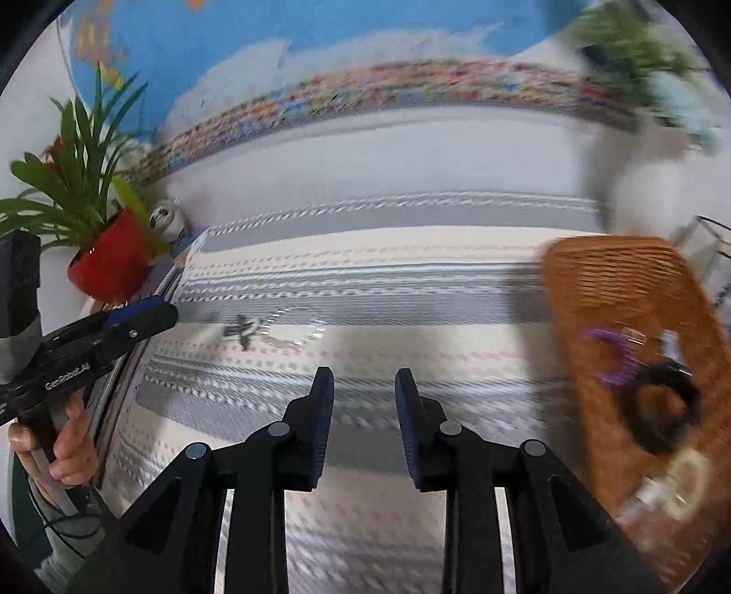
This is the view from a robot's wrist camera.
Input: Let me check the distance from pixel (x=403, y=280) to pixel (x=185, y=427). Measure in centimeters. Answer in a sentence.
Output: In the real scene, pixel (x=403, y=280) and pixel (x=185, y=427) are separated by 26.6 cm, point to point.
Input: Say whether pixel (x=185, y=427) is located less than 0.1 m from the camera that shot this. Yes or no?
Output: No
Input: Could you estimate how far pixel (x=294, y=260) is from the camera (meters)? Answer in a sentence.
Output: Pixel (x=294, y=260) appears at a camera distance of 0.323 m.
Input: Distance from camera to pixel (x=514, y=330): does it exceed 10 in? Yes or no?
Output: No
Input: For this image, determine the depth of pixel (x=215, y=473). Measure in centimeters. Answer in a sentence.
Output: Pixel (x=215, y=473) is at a depth of 6.3 cm.
